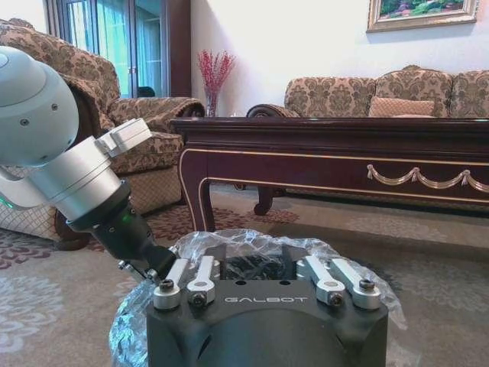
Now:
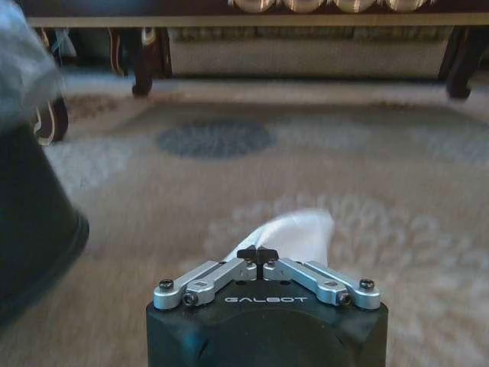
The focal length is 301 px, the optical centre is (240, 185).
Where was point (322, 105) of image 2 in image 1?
[442, 248]
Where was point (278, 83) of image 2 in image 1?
[388, 211]
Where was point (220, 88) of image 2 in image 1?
[331, 211]
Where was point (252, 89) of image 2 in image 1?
[363, 217]
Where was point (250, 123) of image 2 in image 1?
[369, 263]
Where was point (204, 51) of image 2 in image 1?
hidden
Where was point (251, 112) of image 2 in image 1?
[367, 248]
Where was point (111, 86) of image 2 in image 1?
[233, 198]
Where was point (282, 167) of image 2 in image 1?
[413, 329]
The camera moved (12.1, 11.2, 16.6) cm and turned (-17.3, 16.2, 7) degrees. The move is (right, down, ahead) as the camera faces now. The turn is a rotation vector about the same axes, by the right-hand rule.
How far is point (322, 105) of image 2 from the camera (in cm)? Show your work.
In image 1: (442, 248)
Lens distortion: small
Corrected for the turn = (442, 248) rotated by (17.3, -16.2, -7) degrees = (335, 137)
Parallax in y = 137 − 105 = 32 px
Pixels from centre = 137 − 185 = -48 px
Depth = (focal length × move down − pixels from centre × move ahead) / parallax = (301 × 11.2 − (-48) × 16.6) / 32 = (3371.2 − (-796.8)) / 32 = 4168 / 32 = 130.2 cm
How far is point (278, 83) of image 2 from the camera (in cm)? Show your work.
In image 1: (388, 211)
Lens distortion: small
Corrected for the turn = (388, 211) rotated by (17.3, -16.2, -7) degrees = (292, 108)
Parallax in y = 108 − 83 = 25 px
Pixels from centre = 108 − 185 = -77 px
Depth = (focal length × move down − pixels from centre × move ahead) / parallax = (301 × 11.2 − (-77) × 16.6) / 25 = (3371.2 − (-1278.2)) / 25 = 4649.4 / 25 = 186.0 cm
